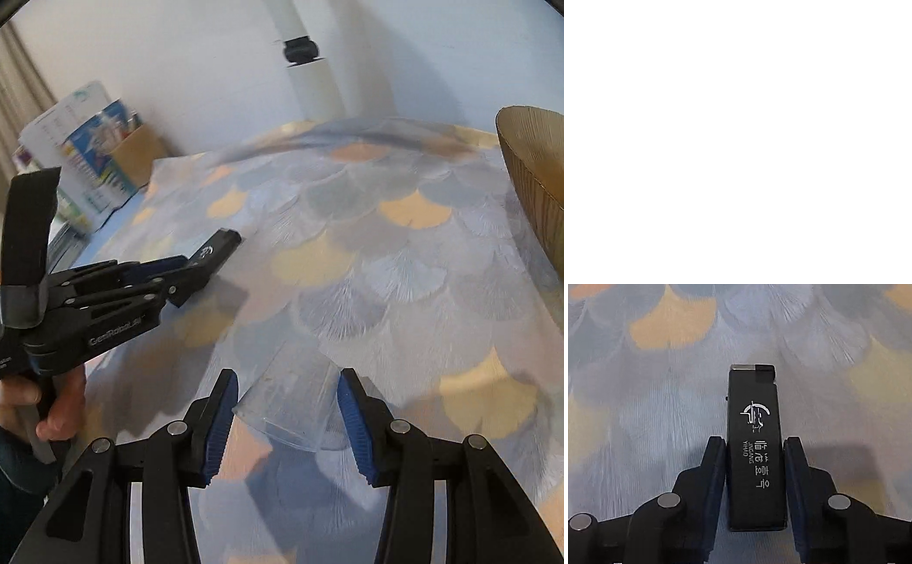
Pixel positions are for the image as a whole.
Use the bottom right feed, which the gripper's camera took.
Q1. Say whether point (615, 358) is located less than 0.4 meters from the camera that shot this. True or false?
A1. True

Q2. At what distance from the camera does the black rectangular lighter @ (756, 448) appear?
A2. 0.120 meters

